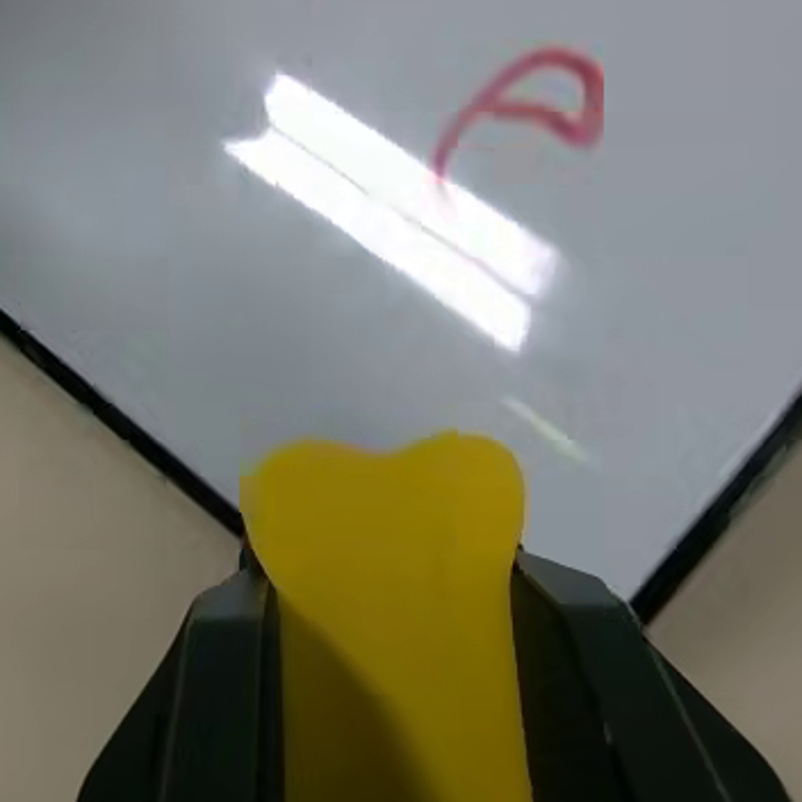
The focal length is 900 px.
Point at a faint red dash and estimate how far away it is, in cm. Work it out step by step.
Pixel: (582, 126)
Endpoints: (448, 127), (602, 88)
Size in pixels = sqrt((602 - 448)^2 + (127 - 88)^2) = 159 px
Real size ≈ 2.7 cm
Distance = focal length * real size / size in pixels = 900 * 2.7 / 159 = 15.3 cm
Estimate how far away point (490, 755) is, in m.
0.085
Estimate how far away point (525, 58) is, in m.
0.155
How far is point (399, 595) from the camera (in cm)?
9.2
